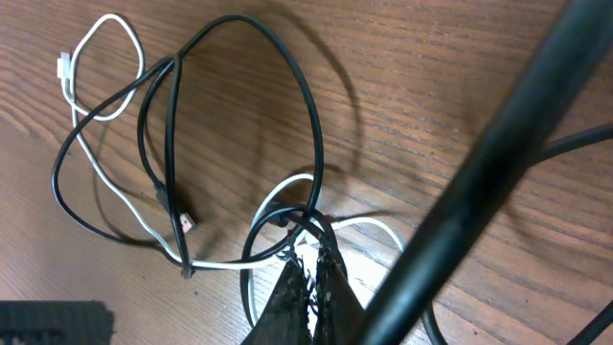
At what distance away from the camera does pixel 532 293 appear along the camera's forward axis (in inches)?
6.28

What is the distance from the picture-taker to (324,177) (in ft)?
0.65

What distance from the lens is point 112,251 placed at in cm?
27.9

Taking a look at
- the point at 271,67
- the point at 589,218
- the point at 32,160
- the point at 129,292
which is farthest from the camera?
the point at 32,160

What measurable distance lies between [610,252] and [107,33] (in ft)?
1.23

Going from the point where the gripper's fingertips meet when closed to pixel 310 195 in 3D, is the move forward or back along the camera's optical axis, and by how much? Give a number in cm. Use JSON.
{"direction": "forward", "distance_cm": 10.1}

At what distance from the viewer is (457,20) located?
0.547ft

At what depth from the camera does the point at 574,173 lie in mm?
151

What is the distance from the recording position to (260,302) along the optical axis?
0.727 feet

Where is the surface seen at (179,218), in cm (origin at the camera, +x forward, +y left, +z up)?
(24.2, 9.7, -3.7)

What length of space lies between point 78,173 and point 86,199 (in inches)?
1.04

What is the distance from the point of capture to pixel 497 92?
16.1 centimetres

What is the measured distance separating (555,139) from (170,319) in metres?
0.29

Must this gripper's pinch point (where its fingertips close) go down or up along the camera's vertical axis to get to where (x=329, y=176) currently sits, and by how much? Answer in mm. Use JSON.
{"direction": "up", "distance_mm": 31}

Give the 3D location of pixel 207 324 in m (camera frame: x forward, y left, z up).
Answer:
(0.241, 0.075, -0.120)

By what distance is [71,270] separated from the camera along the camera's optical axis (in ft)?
0.99

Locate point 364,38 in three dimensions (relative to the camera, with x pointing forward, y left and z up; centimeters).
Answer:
(18.6, -3.6, 7.9)

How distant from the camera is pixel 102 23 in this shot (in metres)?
0.27

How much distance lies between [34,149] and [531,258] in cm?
43.1

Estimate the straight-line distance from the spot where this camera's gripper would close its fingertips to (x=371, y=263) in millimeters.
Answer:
107

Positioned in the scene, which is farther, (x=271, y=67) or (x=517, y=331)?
(x=271, y=67)

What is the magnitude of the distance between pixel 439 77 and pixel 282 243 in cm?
13.9

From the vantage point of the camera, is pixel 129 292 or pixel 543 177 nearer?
pixel 543 177

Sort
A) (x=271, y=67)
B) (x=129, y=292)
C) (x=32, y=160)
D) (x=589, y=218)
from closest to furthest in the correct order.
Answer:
(x=589, y=218) < (x=271, y=67) < (x=129, y=292) < (x=32, y=160)

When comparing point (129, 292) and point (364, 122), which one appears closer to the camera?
point (364, 122)

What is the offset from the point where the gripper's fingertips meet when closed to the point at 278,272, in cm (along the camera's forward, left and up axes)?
(12.0, 1.7, -3.5)

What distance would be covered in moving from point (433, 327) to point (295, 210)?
106 mm
